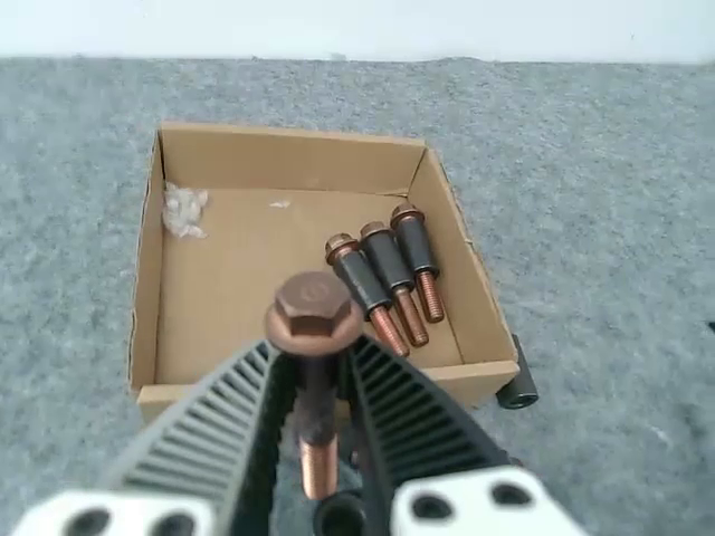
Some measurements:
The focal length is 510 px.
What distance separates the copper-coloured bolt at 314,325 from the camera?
The copper-coloured bolt at 314,325 sits about 111 millimeters away.

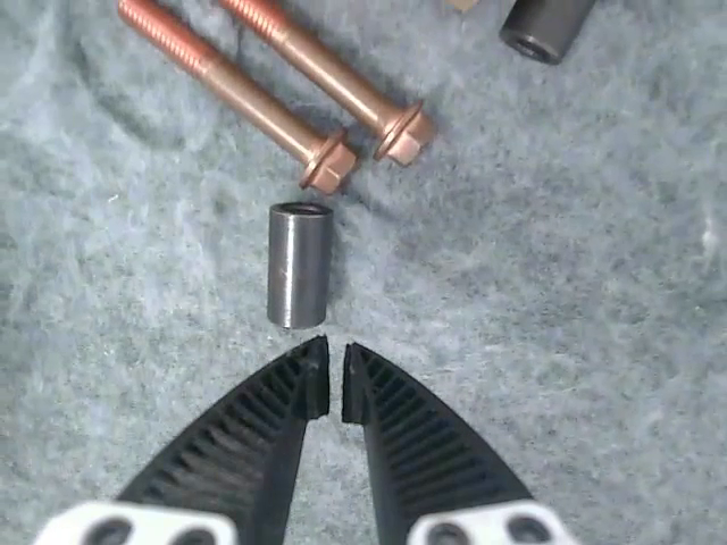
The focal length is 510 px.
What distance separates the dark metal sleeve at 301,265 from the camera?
The dark metal sleeve at 301,265 sits about 148 millimeters away.

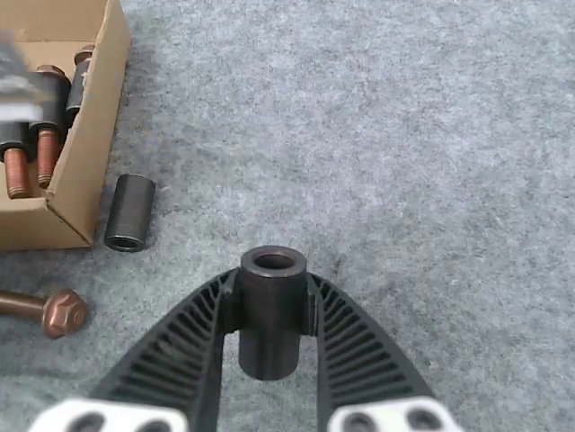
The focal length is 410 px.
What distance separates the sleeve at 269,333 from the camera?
The sleeve at 269,333 sits about 121 millimeters away.

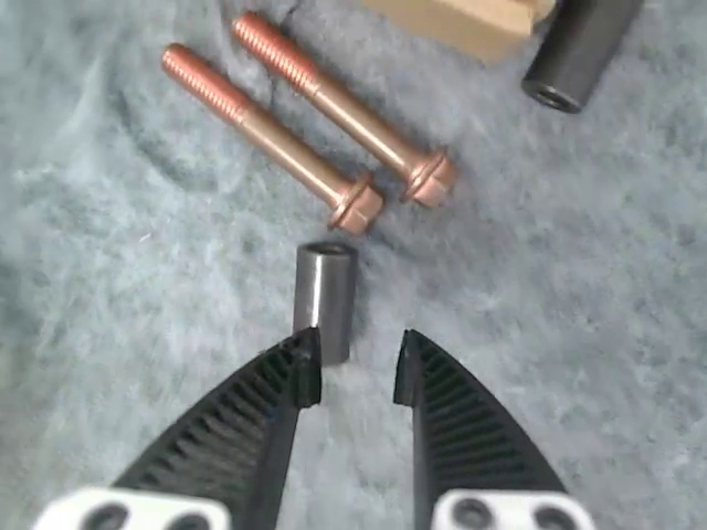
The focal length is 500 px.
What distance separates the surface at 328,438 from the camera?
The surface at 328,438 sits about 170 millimeters away.

